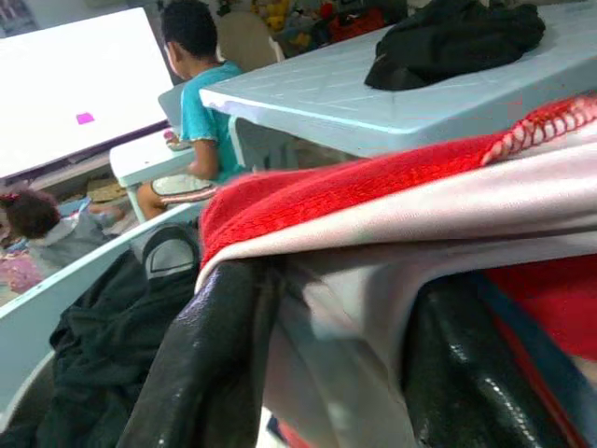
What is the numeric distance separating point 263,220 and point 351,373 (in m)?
0.043

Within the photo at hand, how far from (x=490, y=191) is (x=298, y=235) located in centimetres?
3.4

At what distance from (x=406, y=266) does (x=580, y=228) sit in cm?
3.0

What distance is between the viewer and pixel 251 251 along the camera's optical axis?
7.6 cm

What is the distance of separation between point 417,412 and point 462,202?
1.55 inches

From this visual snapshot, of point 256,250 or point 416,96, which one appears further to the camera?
point 416,96

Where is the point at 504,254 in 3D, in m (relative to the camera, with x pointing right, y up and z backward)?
(0.037, -0.006, -0.068)

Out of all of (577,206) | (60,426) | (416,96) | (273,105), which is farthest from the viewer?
(273,105)

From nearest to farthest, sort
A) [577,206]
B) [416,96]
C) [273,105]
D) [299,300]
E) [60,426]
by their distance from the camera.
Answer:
[577,206], [299,300], [60,426], [416,96], [273,105]

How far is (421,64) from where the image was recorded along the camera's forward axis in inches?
20.41

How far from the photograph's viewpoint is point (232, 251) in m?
0.078

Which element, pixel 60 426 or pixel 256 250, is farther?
pixel 60 426

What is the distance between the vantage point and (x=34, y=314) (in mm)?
456

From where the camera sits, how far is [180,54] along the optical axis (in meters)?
1.151

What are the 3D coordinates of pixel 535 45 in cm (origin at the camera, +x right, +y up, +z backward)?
(34.4, 25.7, -55.3)

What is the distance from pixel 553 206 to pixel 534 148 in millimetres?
12

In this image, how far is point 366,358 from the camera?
88 mm

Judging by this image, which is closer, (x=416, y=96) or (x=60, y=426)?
(x=60, y=426)

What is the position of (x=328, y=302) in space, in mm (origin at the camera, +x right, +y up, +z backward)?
(6, -19, -86)

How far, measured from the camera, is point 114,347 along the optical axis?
33.5 centimetres

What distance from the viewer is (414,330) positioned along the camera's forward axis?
0.072 metres

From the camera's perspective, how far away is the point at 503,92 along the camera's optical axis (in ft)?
1.373

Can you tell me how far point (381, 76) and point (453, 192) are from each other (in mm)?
525
